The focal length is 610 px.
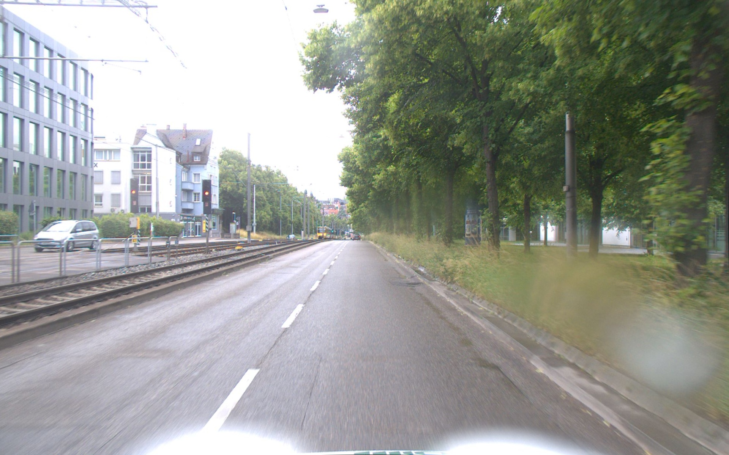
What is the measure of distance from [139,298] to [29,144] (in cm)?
4880

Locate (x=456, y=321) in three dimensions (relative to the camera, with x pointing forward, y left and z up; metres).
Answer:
(10.87, -1.53, -1.65)

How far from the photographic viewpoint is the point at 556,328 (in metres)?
7.73

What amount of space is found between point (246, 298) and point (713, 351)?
34.6 feet

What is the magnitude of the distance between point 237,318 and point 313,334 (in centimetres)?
195

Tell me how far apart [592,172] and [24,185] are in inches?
1857

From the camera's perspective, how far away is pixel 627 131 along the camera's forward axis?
16.1 meters

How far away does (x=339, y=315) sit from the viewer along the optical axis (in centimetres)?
1115

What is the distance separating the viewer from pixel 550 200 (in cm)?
3962

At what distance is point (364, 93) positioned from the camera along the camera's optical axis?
63.3 feet

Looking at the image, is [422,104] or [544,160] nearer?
[422,104]

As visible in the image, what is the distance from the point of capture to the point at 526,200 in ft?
122

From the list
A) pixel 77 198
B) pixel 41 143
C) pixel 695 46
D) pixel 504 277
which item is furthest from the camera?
pixel 77 198

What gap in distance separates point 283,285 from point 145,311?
19.6 feet

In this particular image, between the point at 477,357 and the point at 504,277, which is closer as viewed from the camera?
the point at 477,357

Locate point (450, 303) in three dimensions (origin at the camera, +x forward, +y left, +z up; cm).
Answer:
(1343, -174, -167)

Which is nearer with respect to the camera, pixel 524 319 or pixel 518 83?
pixel 524 319

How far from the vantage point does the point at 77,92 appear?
205ft

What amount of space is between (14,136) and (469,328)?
52066 millimetres

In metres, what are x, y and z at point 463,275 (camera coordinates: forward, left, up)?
(13.80, -2.10, -1.10)

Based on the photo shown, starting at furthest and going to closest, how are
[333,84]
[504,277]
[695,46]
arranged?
1. [333,84]
2. [504,277]
3. [695,46]

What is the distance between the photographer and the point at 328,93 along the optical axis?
1747 centimetres

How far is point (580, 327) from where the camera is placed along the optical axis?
6.87 m
